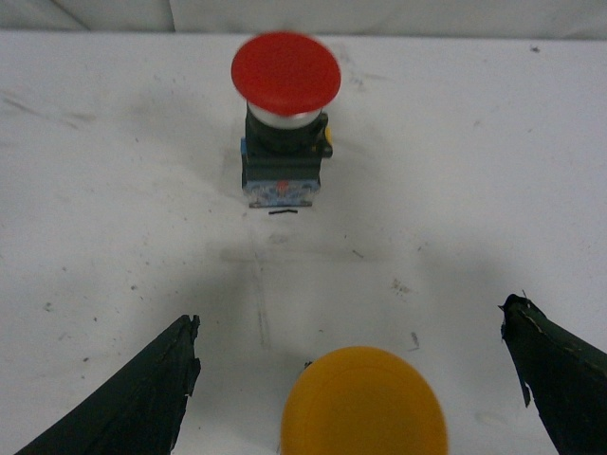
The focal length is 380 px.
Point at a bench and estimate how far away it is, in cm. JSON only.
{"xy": [115, 190], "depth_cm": 18.8}
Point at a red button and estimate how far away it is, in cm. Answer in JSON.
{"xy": [286, 111], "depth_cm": 12.9}
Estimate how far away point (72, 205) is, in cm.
18.3
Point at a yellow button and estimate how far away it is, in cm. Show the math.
Pixel: (365, 403)
Endpoints: (286, 400), (437, 400)
Apparent size = 437 − 286 = 151 px
Real size ≈ 3.5 cm
Depth = focal length × real size ÷ apparent size = 380 × 3.5 ÷ 151 = 8.8 cm
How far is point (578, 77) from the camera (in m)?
0.26
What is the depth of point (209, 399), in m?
0.15
